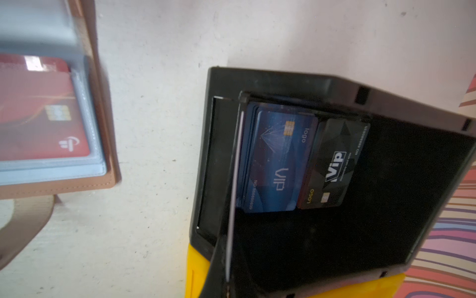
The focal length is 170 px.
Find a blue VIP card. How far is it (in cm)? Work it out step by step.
Position in the image: (278, 137)
Edges: (268, 211), (283, 109)
Size in pixels = √((283 − 268)² + (211 − 109)²) = 103 px
True size ≈ 8.8 cm
Depth = focal length × true size / size in pixels = 170 × 8.8 / 103 = 14.5 cm
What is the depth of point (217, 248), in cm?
8.0
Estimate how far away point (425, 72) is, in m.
0.188
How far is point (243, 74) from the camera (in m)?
0.085
